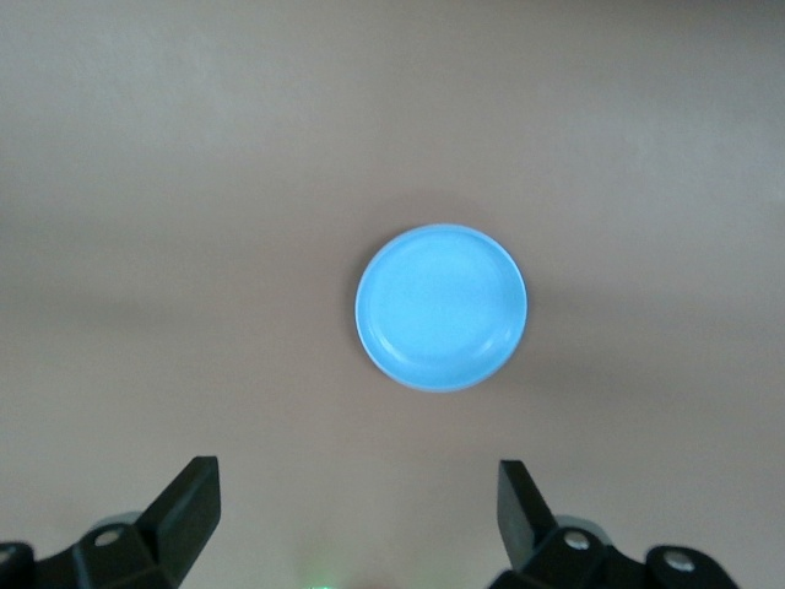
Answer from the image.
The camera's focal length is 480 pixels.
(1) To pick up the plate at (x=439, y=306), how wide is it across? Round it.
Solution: about 20 cm
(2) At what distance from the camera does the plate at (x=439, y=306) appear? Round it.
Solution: about 57 cm
